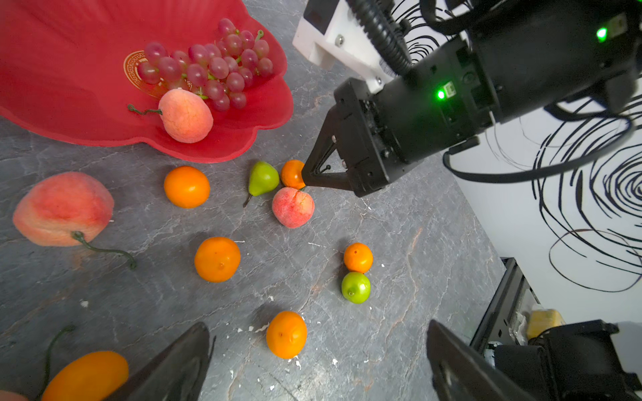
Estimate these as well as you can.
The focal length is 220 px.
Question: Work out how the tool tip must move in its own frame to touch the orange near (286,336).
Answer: 0.9 inches left, 2.9 inches down and 2.0 inches forward

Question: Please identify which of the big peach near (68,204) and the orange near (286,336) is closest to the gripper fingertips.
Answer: the orange

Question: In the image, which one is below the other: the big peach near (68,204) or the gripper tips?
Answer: the gripper tips

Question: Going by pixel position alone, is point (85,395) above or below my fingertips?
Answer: below

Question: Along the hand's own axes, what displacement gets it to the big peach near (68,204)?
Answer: 5.5 inches left, 1.2 inches up and 2.1 inches forward

